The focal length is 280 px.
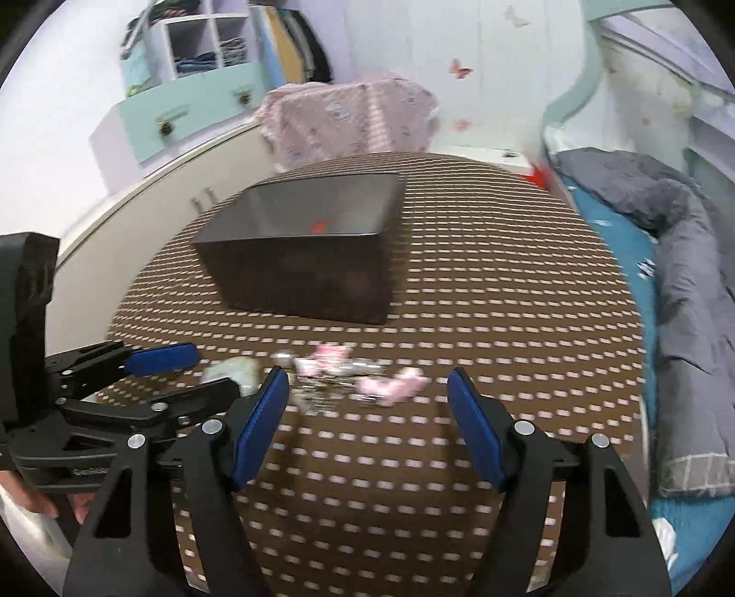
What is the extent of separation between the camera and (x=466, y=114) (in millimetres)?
1285

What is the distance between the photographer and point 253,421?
0.257ft

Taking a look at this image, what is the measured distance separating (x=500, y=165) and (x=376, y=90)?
72.7cm

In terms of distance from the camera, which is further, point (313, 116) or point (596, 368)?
point (313, 116)

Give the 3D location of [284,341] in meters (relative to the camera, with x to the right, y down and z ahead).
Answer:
(-0.056, 0.029, 0.187)

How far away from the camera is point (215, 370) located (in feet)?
0.551

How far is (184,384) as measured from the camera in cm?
16.9

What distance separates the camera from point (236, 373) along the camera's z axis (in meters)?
0.163

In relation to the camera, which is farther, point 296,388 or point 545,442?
point 296,388

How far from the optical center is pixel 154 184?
1.958 feet

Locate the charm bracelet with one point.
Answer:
(353, 381)

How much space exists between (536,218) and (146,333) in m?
0.414

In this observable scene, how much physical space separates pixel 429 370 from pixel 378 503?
79mm

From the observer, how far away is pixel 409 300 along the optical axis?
19.7 centimetres

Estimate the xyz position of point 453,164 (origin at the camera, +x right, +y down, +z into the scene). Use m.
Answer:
(0.127, -0.198, 0.369)

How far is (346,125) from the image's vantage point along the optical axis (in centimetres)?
91.2

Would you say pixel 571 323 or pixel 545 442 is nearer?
pixel 545 442

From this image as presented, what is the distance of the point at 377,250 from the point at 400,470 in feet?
0.366
